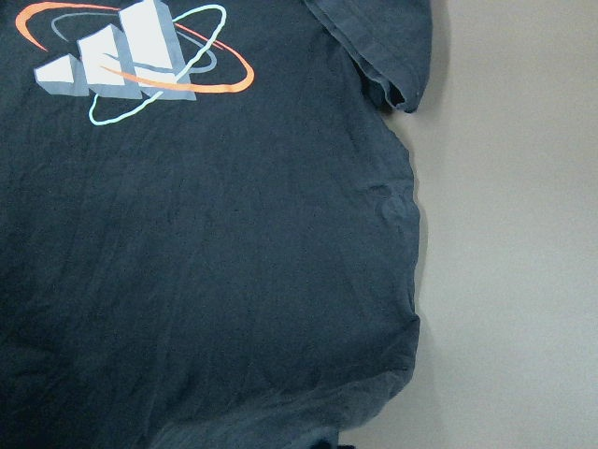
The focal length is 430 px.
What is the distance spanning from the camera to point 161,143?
1.264ft

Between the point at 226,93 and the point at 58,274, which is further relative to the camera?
the point at 226,93

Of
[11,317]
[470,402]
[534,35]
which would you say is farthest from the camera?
[534,35]

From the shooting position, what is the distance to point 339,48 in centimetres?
39.7

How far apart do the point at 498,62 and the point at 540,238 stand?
15.5cm

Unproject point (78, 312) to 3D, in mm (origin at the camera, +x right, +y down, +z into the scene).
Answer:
(-173, 70, 336)

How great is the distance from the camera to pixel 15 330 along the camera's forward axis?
1.090ft

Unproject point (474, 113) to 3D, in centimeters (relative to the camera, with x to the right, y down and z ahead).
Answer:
(14.4, -9.1, 35.8)

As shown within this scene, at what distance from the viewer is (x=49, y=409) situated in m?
0.311

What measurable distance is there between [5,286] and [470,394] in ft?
1.195

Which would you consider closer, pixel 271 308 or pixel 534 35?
pixel 271 308

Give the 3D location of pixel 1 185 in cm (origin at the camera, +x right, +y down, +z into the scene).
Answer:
(-26.1, -3.3, 37.6)

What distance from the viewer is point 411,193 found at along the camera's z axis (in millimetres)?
346

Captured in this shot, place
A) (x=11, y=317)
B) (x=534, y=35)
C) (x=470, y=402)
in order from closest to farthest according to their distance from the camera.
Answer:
(x=470, y=402), (x=11, y=317), (x=534, y=35)

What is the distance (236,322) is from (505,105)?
279 mm

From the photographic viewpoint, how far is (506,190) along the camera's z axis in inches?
13.31

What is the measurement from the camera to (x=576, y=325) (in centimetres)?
30.6

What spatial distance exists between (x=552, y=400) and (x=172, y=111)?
379 mm

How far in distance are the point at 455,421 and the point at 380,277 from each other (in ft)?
0.363

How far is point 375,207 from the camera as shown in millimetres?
349

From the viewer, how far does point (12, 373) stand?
1.043 feet

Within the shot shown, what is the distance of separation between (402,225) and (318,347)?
11.4 centimetres

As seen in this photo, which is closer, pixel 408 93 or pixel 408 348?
pixel 408 348
